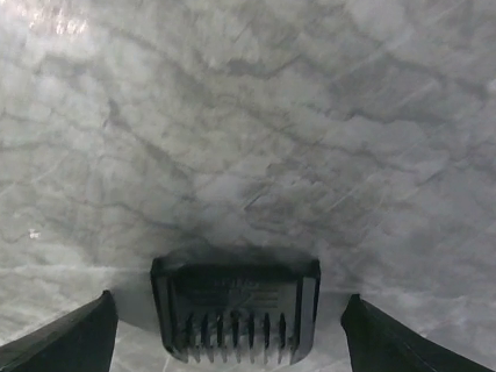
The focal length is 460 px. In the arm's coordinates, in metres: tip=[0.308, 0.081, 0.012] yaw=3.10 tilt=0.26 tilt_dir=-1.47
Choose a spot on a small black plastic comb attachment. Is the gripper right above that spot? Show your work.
Small black plastic comb attachment: at (236, 308)
Going straight down, the gripper lands at: (228, 310)
Gap right in the image ≈ 0.003 m
Gap up in the image ≈ 0.008 m
Image right, in the arm's axes = (cos(yaw), sin(yaw)) = (cos(3.10), sin(3.10)) = (-0.999, 0.042)
Image up, in the arm's axes = (-sin(yaw), cos(yaw)) = (-0.042, -0.999)
Move = gap right × image right + gap up × image up = 0.003 × (-0.999, 0.042) + 0.008 × (-0.042, -0.999) = (-0.003, -0.008) m
New position = tip + move = (0.308, 0.081) + (-0.003, -0.008) = (0.305, 0.073) m
Length of the move = √((-0.003)² + (-0.008)²) = 0.009 m
Lined up (within 0.02 m)? 0.009 < 0.02, so yes
